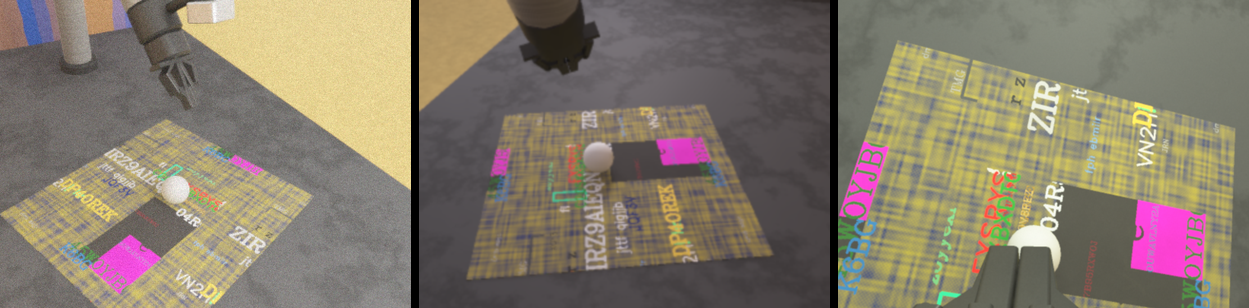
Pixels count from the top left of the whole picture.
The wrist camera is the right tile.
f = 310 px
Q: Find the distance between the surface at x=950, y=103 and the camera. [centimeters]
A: 27.5 centimeters
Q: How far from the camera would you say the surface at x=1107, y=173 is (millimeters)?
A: 292 millimeters
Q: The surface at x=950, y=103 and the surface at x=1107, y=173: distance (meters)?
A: 0.158 meters
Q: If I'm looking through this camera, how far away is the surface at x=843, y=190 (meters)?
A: 0.245 meters
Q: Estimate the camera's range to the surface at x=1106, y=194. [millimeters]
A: 288 millimeters
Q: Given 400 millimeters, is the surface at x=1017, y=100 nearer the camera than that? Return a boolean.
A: true
